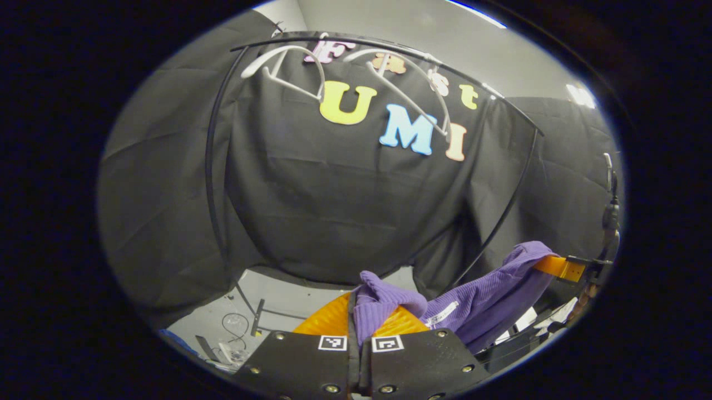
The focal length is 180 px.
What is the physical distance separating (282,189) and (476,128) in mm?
1510

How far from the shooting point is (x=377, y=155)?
1.012 m

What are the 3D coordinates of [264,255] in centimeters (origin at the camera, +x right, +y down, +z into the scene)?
(-62.0, 40.7, 102.9)

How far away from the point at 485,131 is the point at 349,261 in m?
1.541

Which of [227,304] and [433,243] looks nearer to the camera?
[227,304]

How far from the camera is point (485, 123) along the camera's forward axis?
3.404ft

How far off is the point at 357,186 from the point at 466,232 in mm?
858

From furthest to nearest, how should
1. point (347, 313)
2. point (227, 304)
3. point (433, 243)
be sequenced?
point (433, 243) > point (227, 304) > point (347, 313)

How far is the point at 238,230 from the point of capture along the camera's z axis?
2.922 feet

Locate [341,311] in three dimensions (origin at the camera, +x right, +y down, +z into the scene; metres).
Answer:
(-0.011, 0.084, 0.099)

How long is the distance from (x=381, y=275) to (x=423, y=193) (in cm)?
74.9

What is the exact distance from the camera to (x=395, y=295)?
11.4cm

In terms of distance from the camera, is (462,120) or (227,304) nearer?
(227,304)

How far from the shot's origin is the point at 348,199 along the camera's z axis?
1040 mm

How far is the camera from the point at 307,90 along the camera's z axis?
82.7 cm

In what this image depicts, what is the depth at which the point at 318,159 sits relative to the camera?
3.113 feet

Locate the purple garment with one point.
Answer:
[478, 303]

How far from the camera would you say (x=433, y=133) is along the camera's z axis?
1.022m
